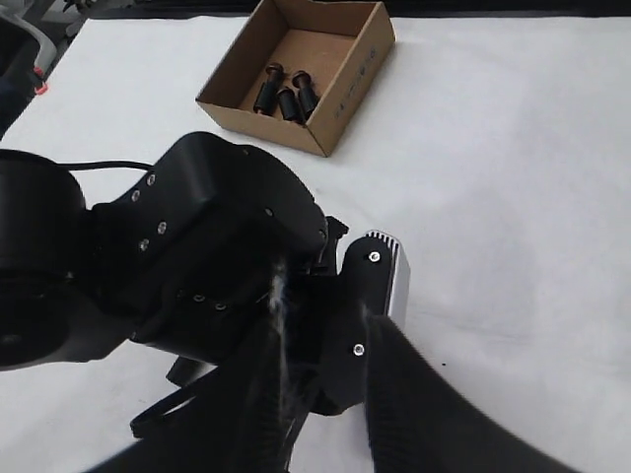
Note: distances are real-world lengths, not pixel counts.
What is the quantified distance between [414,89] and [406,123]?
40mm

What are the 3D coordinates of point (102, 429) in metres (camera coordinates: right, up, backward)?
(-0.193, -0.187, -0.427)

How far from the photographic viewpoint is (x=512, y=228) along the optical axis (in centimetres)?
37.1

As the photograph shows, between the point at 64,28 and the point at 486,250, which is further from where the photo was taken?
the point at 64,28

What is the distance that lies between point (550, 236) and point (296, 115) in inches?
10.30

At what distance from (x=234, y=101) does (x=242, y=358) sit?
0.483 m

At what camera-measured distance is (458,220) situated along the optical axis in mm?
390

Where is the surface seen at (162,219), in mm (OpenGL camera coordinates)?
(-57, -1, -174)

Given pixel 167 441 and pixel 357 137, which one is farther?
pixel 357 137

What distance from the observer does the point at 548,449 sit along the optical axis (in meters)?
0.300

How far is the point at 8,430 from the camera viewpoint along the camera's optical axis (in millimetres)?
466

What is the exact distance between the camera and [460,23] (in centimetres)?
48.2

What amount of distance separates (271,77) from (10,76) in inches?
50.78

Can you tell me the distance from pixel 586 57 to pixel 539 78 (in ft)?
0.130

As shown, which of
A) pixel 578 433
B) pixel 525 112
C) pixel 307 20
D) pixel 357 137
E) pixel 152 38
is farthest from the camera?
pixel 152 38

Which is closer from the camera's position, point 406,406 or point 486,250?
point 406,406

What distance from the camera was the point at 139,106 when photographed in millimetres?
620

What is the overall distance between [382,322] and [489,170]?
32.5 cm

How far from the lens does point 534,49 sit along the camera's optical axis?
0.436 metres

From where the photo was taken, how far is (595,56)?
0.410m

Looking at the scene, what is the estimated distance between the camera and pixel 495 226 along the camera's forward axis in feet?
1.235

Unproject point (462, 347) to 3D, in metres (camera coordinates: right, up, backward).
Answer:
(0.101, -0.094, -0.346)

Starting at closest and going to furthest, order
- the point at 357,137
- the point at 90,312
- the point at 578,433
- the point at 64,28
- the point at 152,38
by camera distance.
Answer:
the point at 90,312 < the point at 578,433 < the point at 357,137 < the point at 152,38 < the point at 64,28
